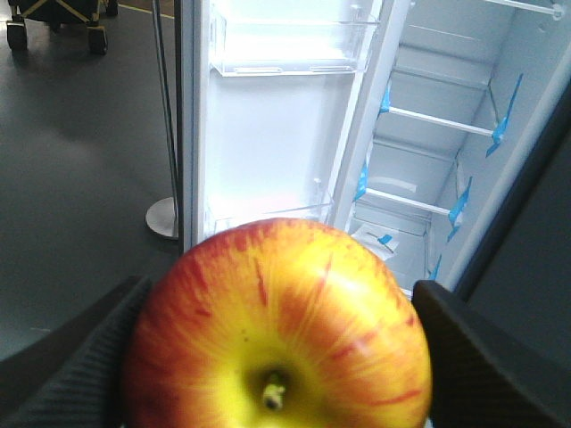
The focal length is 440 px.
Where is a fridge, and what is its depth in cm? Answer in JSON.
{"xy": [387, 120], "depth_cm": 148.9}
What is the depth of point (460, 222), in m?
1.217
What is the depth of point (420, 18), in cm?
132.1
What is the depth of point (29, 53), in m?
3.250
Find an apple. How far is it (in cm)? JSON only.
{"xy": [278, 325], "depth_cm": 8.7}
